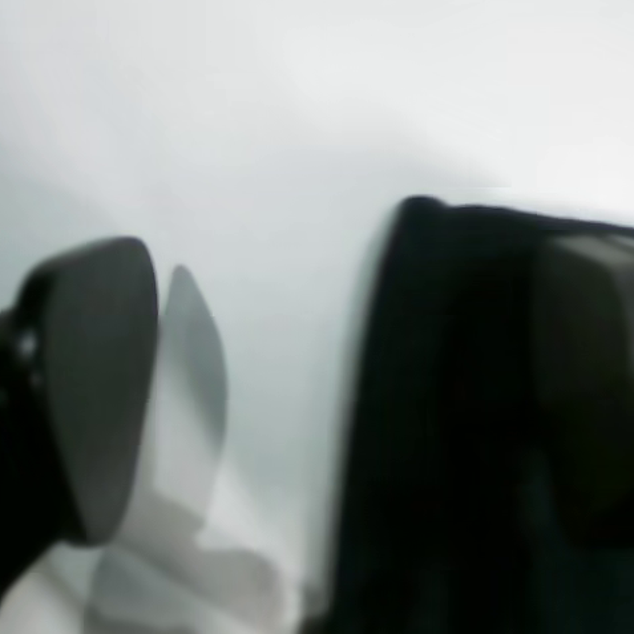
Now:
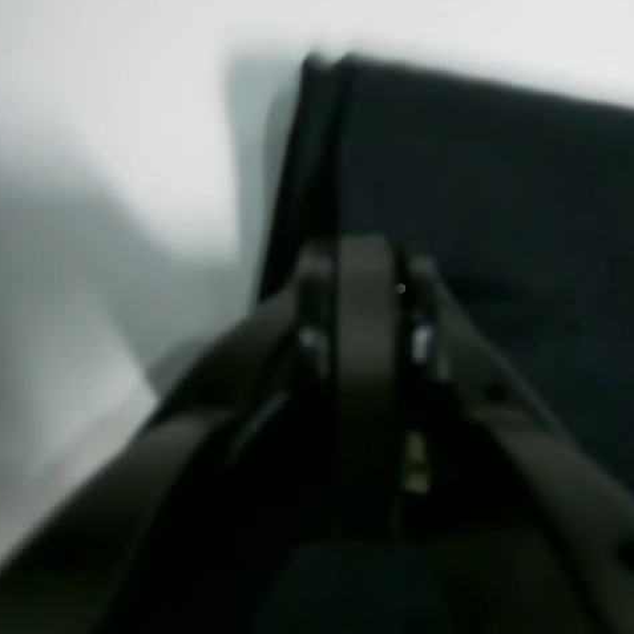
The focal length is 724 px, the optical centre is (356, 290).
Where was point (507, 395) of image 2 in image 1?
on the gripper
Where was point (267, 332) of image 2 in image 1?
on the gripper
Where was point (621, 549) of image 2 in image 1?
on the gripper
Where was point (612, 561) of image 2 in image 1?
on the gripper
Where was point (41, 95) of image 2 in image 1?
out of view
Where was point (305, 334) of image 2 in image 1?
on the gripper
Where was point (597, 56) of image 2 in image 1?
out of view
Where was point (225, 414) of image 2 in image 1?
on the gripper
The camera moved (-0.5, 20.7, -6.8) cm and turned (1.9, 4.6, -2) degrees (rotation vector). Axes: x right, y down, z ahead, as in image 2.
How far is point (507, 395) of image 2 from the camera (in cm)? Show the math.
In image 1: it moves with the camera, so can't triangulate
Depth by eye ~ 8.6 cm
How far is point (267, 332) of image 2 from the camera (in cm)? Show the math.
In image 1: it moves with the camera, so can't triangulate
Depth by eye ~ 9.8 cm
